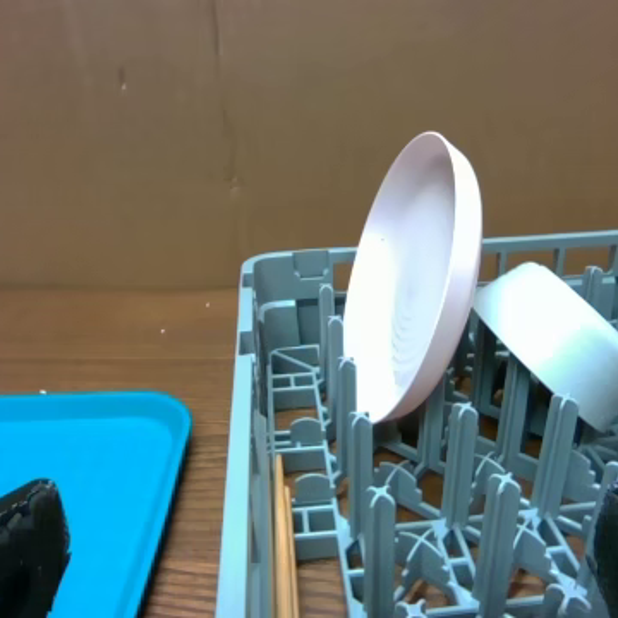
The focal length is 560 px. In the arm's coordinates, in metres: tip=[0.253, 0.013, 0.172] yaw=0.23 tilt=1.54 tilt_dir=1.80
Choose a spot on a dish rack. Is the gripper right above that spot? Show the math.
Dish rack: pixel (454, 443)
Going straight down, the gripper lands: below the image
Gap right in the image: about 0.059 m
Gap up in the image: about 0.150 m
Image right, in the arm's axes = (cos(yaw), sin(yaw)) = (cos(0.23), sin(0.23)) = (0.974, 0.228)
Image up, in the arm's axes = (-sin(yaw), cos(yaw)) = (-0.228, 0.974)
Move = gap right * image right + gap up * image up = 0.059 * (0.974, 0.228) + 0.150 * (-0.228, 0.974) = (0.023, 0.160) m
Target = tip + move = (0.253, 0.013) + (0.023, 0.160) = (0.276, 0.173) m
Distance to move = sqrt(0.023^2 + 0.160^2) = 0.162 m
Lined up (within 0.02 m)? 0.162 >= 0.02, so no
